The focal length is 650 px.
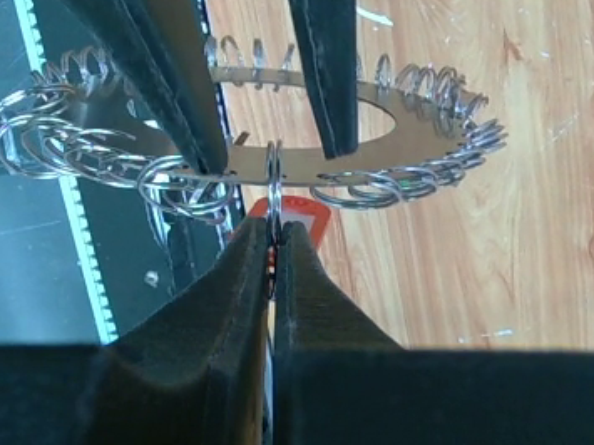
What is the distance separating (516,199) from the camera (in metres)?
0.474

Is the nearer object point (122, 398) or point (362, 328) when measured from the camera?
point (122, 398)

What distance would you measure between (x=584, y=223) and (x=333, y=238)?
185 millimetres

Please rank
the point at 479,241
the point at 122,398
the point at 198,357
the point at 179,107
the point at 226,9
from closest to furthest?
the point at 122,398
the point at 198,357
the point at 179,107
the point at 226,9
the point at 479,241

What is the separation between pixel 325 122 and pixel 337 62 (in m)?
0.013

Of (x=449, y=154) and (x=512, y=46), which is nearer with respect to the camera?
(x=449, y=154)

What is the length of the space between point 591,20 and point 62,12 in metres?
0.364

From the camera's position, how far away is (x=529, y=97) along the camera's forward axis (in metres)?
0.448

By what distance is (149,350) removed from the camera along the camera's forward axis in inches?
3.08

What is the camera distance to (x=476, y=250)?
0.488 metres

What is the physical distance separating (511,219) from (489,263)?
37mm

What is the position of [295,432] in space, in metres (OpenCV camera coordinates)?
(0.000, 0.010, 0.033)

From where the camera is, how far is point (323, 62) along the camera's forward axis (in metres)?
0.097

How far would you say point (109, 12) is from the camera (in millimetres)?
87

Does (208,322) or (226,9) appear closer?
(208,322)

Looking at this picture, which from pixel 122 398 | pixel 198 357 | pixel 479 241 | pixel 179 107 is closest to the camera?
pixel 122 398

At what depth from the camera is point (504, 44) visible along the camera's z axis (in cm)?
43.7

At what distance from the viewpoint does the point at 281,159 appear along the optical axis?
147 mm

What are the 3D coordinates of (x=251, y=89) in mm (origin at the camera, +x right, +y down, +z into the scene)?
(-32, -95, 456)

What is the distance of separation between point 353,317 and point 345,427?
6.0 cm

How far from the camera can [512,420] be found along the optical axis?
32mm

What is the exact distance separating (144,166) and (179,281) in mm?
348

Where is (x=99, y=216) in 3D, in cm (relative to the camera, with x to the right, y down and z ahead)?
(-14.7, -0.5, 48.8)
